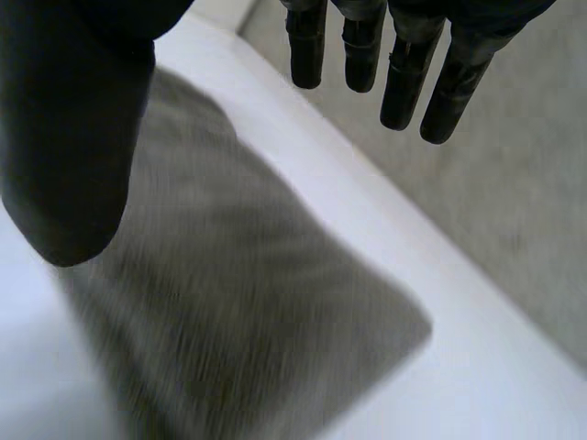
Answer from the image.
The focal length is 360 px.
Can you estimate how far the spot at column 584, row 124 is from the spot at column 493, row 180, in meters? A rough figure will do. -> About 0.14 m apart.
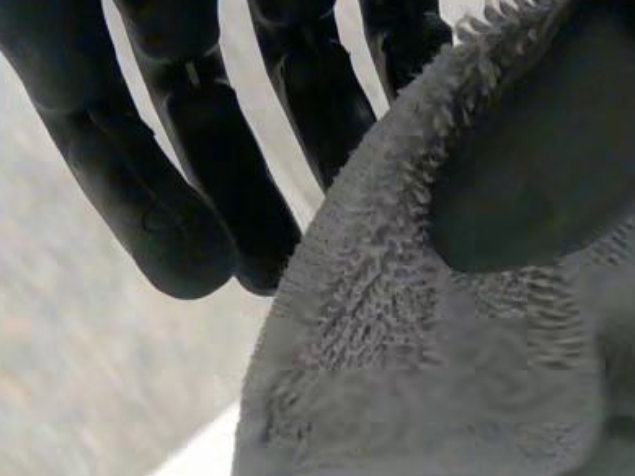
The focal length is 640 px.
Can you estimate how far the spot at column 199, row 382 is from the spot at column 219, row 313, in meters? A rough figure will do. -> About 0.07 m apart.
